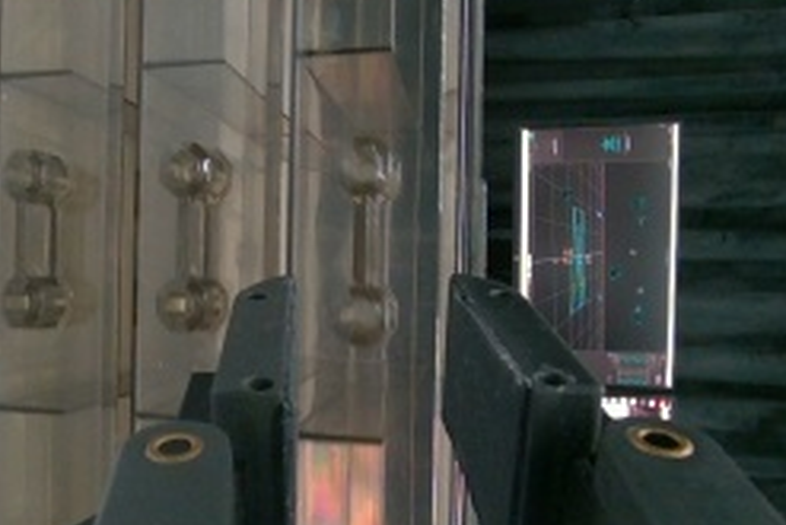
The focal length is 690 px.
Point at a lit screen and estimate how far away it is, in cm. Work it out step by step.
Position in the image: (599, 252)
Edges: (517, 254), (676, 254)
Apparent span = 676 - 517 = 159 px
Real span: about 31.8 cm
Distance = focal length * real span / apparent span = 690 * 31.8 / 159 = 138.0 cm
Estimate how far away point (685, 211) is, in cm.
167.0
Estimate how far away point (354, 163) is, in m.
0.13
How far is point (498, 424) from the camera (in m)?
0.08
